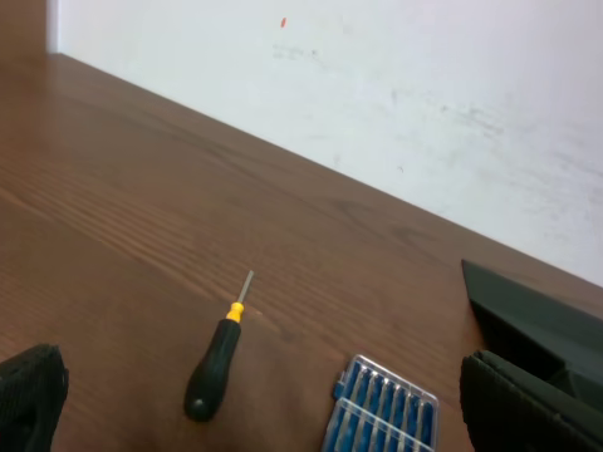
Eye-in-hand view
**Depth to pixel <455, 422>, please.**
I'd estimate 0.318m.

**Guess how far pixel <387, 153> is from the lens.**
Looks like 0.585m.

**Can you measure the black-handled screwdriver at <215, 371> to pixel <421, 116>?**
That's roughly 0.432m.

